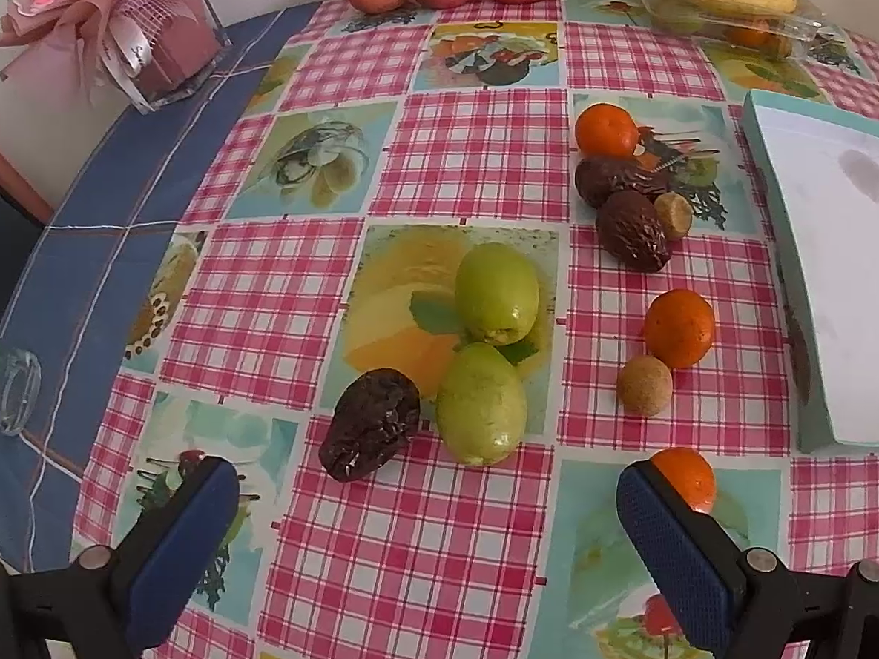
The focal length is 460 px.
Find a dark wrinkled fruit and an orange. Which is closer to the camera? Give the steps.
Dark wrinkled fruit: at (368, 422), depth: about 19.5 cm
Orange: at (683, 476), depth: about 15.1 cm
Comparison: 15.1 < 19.5
Closer: orange
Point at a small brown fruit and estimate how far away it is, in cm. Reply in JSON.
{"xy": [642, 386], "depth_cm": 17.9}
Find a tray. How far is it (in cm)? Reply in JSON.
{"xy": [787, 265], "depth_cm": 18.9}
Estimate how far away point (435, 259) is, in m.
0.257
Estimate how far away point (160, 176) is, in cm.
37.8
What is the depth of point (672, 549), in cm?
7.4
